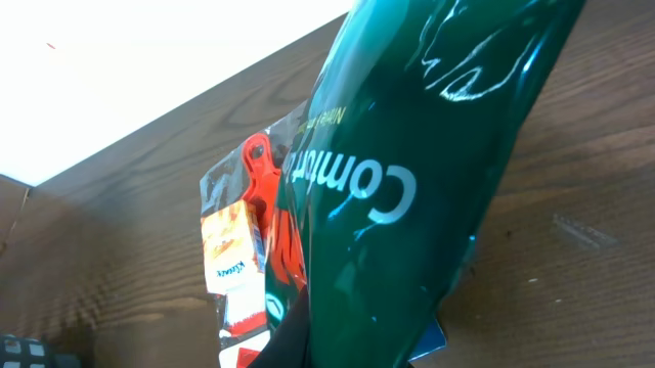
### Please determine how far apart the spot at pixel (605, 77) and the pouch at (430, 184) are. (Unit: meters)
0.316

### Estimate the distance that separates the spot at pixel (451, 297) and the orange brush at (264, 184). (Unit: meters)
0.209

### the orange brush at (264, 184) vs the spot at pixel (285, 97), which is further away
spot at pixel (285, 97)

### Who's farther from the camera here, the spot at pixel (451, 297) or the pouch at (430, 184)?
spot at pixel (451, 297)

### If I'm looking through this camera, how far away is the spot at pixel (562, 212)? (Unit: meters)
0.242

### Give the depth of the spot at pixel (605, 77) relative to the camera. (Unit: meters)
0.275

